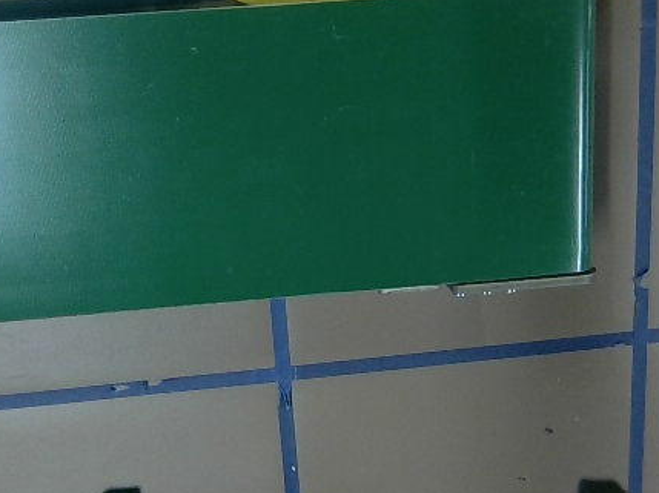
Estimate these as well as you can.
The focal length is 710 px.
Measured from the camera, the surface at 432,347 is 18.5 in away.
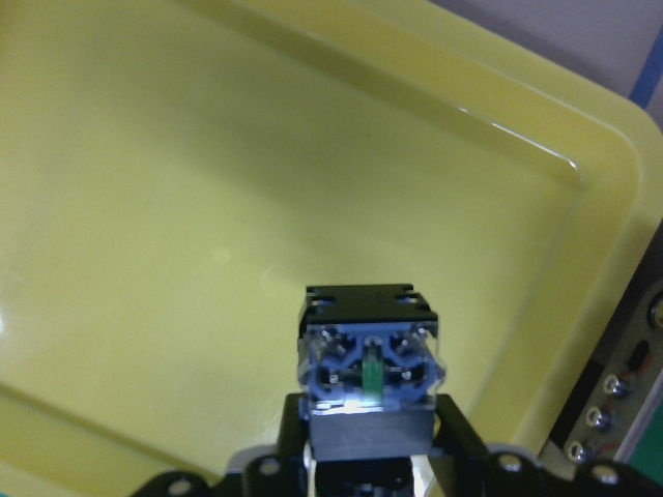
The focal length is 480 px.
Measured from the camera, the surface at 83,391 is 9.3 in away.
